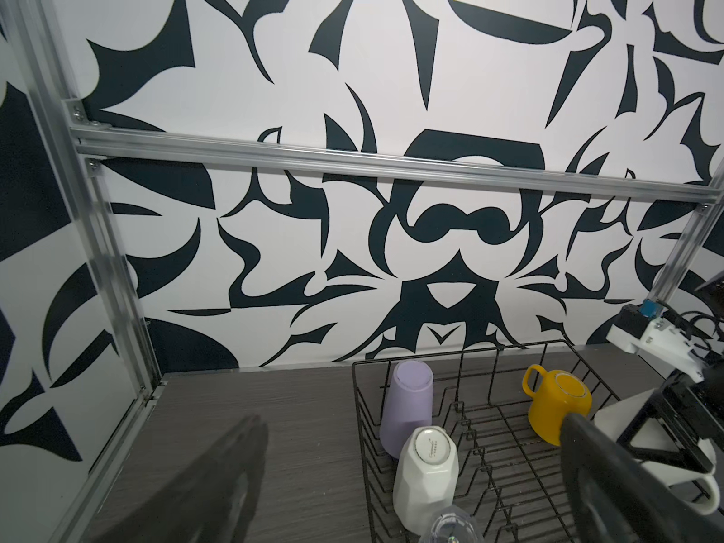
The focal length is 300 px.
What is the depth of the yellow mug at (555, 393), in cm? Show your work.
Actual size ≈ 11.4 cm
Edges: (530, 422), (572, 374)
Apparent size = sqrt((572 - 530)^2 + (422 - 374)^2) = 64 px
Depth = focal length * actual size / apparent size = 300 * 11.4 / 64 = 53.4 cm
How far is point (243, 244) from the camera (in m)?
0.527
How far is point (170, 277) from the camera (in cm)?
52.1
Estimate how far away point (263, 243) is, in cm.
53.5
